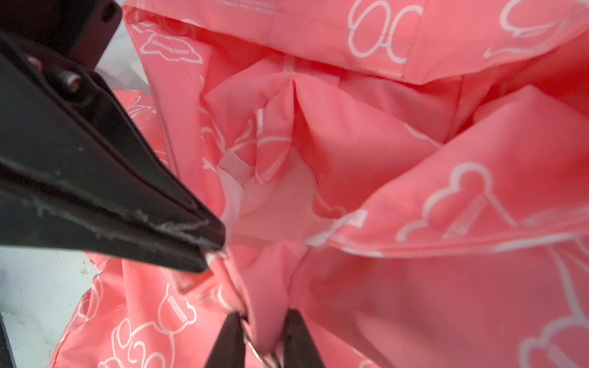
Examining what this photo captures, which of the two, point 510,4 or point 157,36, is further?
point 157,36

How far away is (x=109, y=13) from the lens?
0.339ft

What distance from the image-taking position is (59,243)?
6.9 cm

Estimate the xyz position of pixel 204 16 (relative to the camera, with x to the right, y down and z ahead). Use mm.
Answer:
(-49, -85, 148)

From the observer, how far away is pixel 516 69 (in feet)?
0.417

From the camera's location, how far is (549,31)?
11.4cm

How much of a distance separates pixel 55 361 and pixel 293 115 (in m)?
0.291

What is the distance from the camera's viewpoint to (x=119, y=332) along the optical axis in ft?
0.735

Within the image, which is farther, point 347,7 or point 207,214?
point 347,7

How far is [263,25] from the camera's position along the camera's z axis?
0.495 ft

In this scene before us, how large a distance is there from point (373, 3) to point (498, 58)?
2.17 inches

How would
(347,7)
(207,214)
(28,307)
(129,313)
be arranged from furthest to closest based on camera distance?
(28,307) > (129,313) > (347,7) > (207,214)

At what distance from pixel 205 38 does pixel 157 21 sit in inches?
1.07

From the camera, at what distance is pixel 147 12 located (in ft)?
0.488

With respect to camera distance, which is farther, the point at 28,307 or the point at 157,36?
the point at 28,307

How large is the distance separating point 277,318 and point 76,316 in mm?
246

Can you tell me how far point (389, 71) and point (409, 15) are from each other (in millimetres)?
23

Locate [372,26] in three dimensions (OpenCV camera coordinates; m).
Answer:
(0.036, -0.070, 0.138)

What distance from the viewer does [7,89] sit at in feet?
0.177

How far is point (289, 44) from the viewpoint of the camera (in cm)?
15.3

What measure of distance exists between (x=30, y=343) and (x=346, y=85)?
45.3cm

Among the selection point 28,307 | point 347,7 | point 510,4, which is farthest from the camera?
point 28,307

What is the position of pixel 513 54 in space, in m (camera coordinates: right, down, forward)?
(0.083, -0.047, 0.119)
